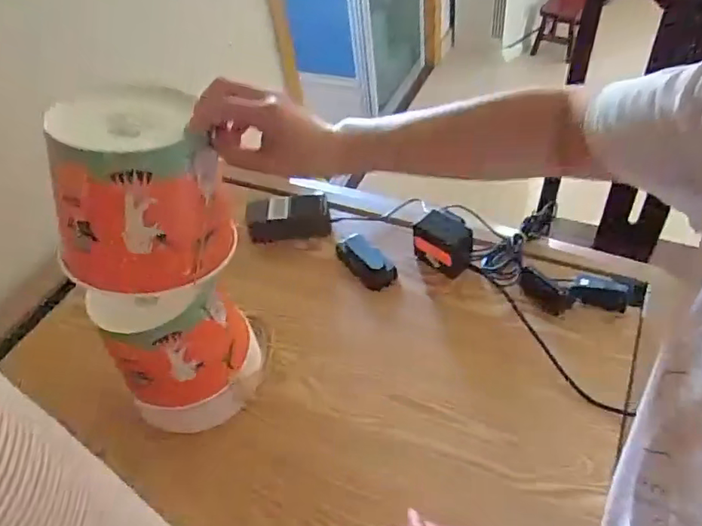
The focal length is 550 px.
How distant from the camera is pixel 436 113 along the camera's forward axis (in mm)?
484

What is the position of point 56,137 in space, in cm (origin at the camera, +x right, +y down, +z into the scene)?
(-22.4, -9.6, 42.5)

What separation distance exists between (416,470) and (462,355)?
0.167 m

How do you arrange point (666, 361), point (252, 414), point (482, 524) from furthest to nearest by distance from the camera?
point (252, 414) > point (482, 524) > point (666, 361)

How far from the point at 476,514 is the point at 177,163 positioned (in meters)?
0.463

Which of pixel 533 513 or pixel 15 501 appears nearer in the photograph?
pixel 15 501

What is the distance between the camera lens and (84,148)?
1.389 ft

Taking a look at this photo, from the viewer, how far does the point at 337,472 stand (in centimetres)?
62.5

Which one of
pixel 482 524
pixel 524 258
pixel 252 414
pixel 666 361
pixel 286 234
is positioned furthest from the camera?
pixel 286 234

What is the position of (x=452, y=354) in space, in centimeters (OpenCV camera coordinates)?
(13.4, 12.1, 72.3)

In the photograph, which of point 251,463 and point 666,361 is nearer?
point 666,361

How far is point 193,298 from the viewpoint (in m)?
0.572

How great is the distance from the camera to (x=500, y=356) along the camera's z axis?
28.07 inches

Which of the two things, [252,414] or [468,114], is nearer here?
[468,114]

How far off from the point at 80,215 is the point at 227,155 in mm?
128

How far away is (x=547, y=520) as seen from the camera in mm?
571

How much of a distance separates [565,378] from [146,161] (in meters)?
0.542

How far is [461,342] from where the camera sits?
73.3cm

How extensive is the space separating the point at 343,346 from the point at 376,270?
133mm

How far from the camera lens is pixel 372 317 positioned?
78.0 cm

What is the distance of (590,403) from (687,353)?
338 mm

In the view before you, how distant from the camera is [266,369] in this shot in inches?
28.16

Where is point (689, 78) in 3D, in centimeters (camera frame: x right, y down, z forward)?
(21.8, -11.9, 34.9)
